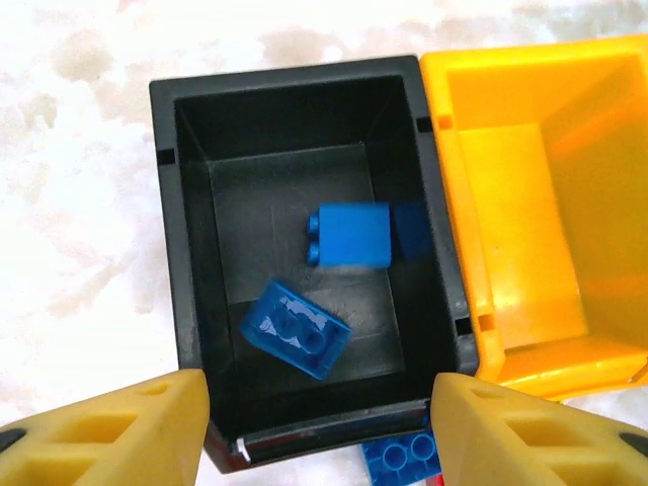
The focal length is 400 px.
If the arm must stay on the far side of the blue lego at (285, 324) from the blue brick at (399, 461), which side of the blue lego at (285, 324) should it be on, left or right?
left

If the blue lego at (285, 324) had been mistakenly moved to exactly where the blue brick at (399, 461) is, which way would it need to go back in the image, left or right?
left

If pixels are streamed from the bottom row upward, does the blue brick at (399, 461) arrive before the blue lego at (285, 324)?
yes

